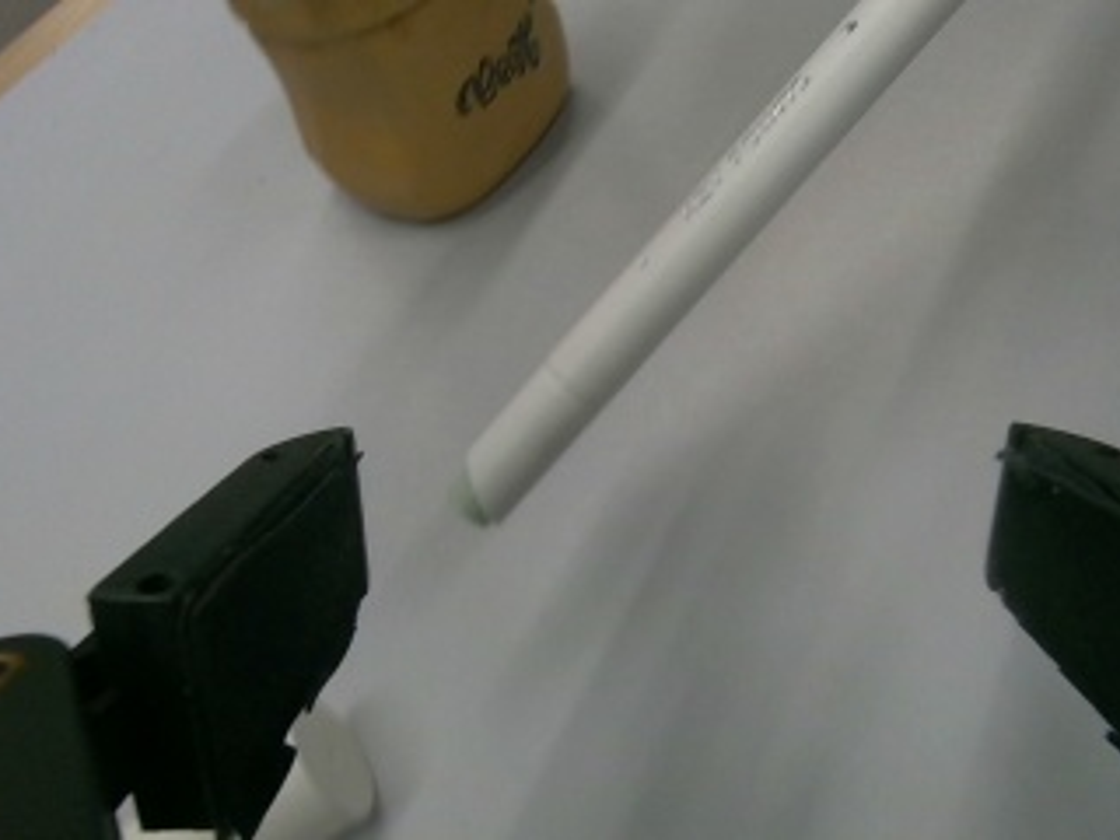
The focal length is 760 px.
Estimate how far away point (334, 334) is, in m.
0.214
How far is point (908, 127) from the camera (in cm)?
20.3
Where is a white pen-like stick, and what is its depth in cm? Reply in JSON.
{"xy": [663, 274], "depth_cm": 11.7}
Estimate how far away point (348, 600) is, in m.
0.090
